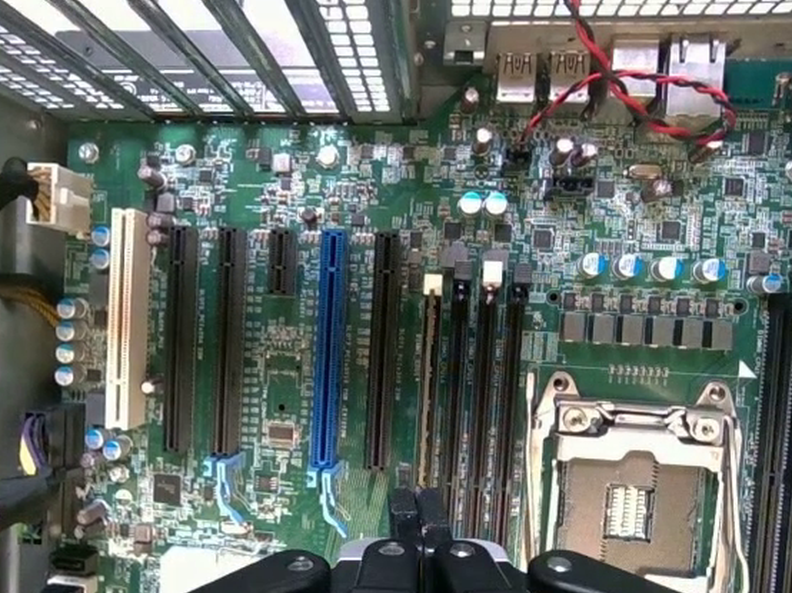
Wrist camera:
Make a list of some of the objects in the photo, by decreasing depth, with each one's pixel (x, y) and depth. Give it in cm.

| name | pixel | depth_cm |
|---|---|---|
| silver capacitor | [67, 330] | 22.5 |
| silver capacitor | [66, 353] | 22.5 |
| black PCIe slot | [180, 323] | 22.2 |
| black PCIe slot | [449, 476] | 21.5 |
| silver capacitor | [147, 175] | 21.5 |
| white PCI slot | [129, 286] | 21.5 |
| blue PCIe slot | [329, 345] | 21.4 |
| black PCIe slot | [232, 245] | 21.4 |
| black RAM slot | [282, 266] | 21.2 |
| black PCIe slot | [508, 400] | 21.1 |
| black PCIe slot | [388, 252] | 20.9 |
| black PCIe slot | [432, 313] | 20.9 |
| black PCIe slot | [488, 306] | 20.8 |
| silver capacitor | [482, 142] | 20.0 |
| silver capacitor | [562, 149] | 19.7 |
| silver capacitor | [583, 155] | 19.6 |
| silver capacitor | [761, 285] | 19.5 |

